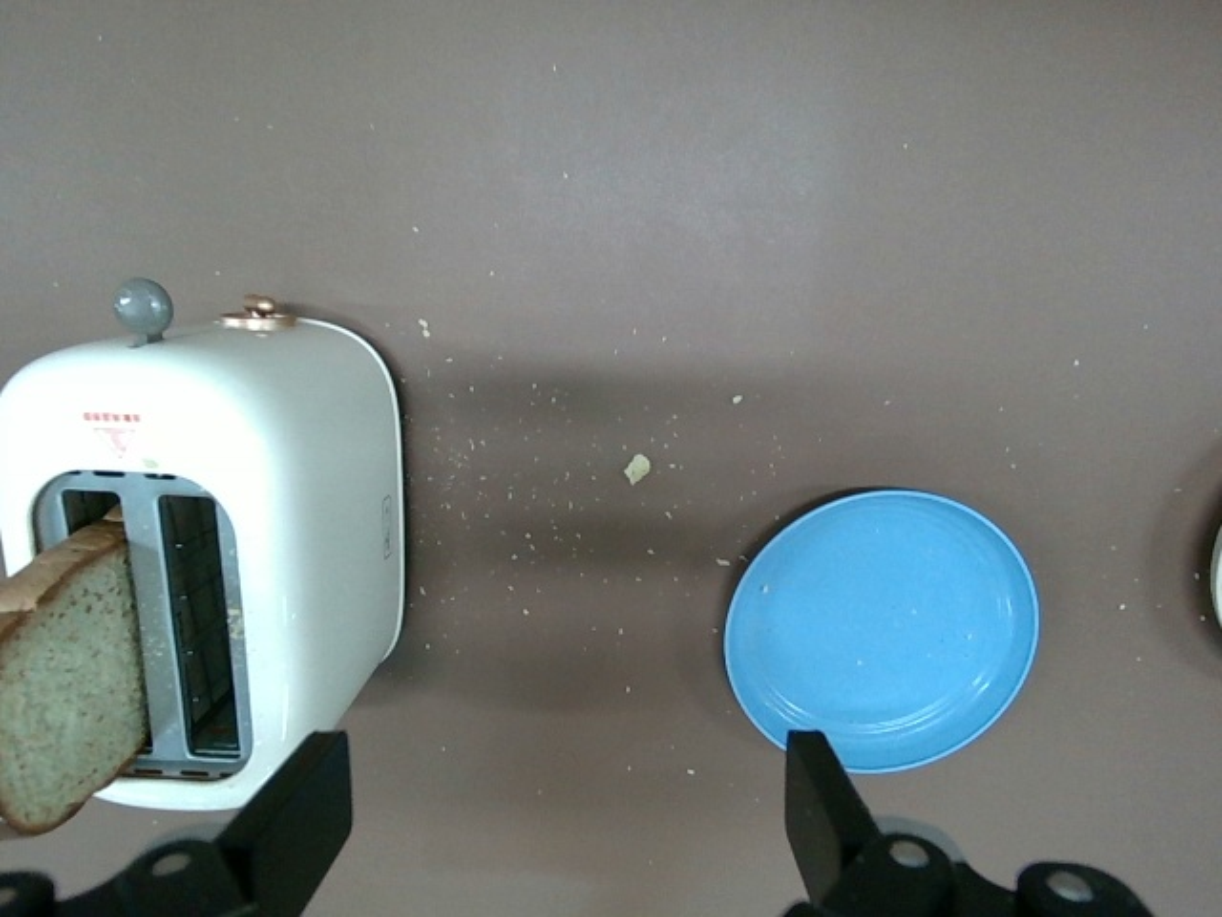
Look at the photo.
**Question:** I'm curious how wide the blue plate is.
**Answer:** 19.6cm

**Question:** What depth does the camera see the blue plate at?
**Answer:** 48.4cm

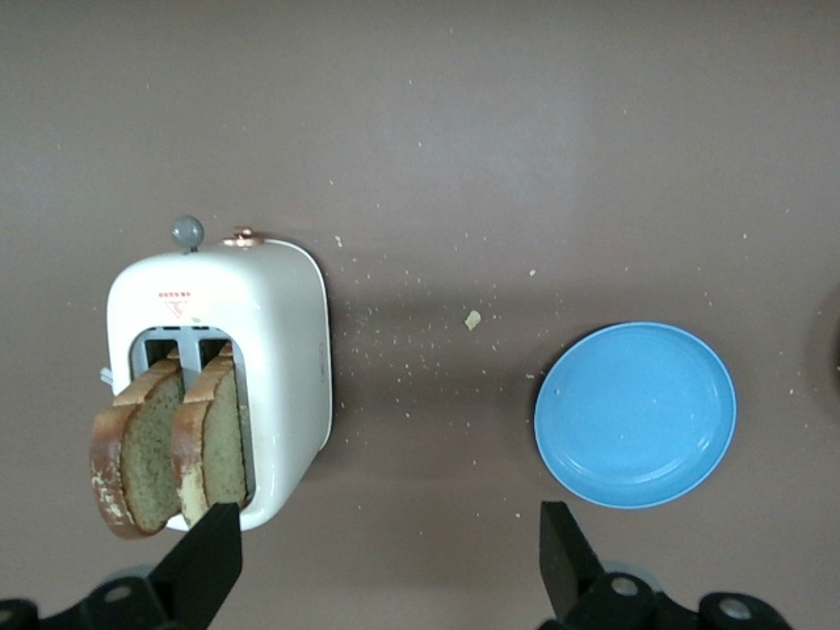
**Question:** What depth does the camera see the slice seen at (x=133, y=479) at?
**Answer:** 32.4cm

